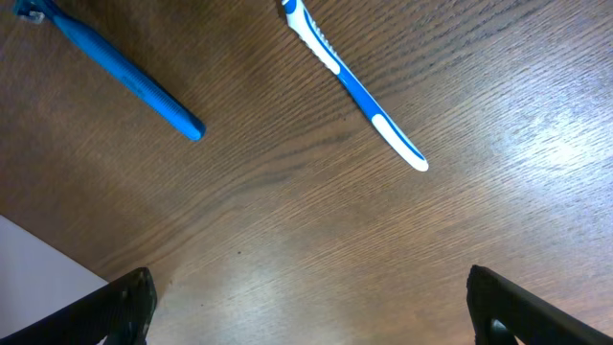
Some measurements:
If this photo were cropped to just its left half, would most of the blue razor @ (184, 121) survive the crop? Return JSON. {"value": "yes"}
For the blue razor @ (184, 121) to have a smaller x coordinate than the blue-and-white toothbrush @ (301, 22), which way must the x-axis increase across the image: left or right? Return JSON. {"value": "right"}
